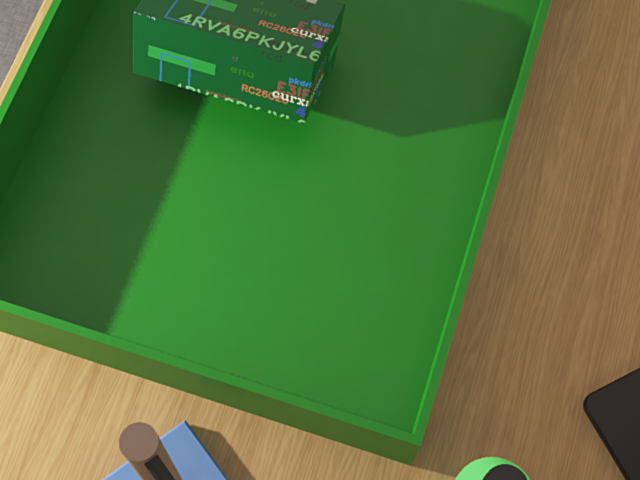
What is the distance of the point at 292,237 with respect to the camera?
93.5 cm

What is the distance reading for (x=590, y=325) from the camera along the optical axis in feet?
2.994

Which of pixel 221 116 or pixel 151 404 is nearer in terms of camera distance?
pixel 151 404

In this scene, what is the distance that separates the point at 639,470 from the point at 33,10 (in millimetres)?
1594

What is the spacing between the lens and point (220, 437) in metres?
0.872

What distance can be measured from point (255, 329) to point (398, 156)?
0.653 ft

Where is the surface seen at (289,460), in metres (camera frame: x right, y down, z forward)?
(-0.024, 0.172, 0.866)

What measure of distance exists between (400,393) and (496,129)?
0.837 feet

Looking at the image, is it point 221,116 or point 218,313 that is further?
point 221,116

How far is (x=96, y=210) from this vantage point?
941 mm

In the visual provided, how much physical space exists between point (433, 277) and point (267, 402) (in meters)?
0.188

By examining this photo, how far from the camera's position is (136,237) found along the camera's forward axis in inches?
36.70

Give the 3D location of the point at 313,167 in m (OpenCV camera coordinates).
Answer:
(-0.006, -0.063, 0.960)

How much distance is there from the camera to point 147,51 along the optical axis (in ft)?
3.055

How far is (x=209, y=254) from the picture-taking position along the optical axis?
0.928 meters

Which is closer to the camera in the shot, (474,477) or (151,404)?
(474,477)

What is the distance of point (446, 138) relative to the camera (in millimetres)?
972
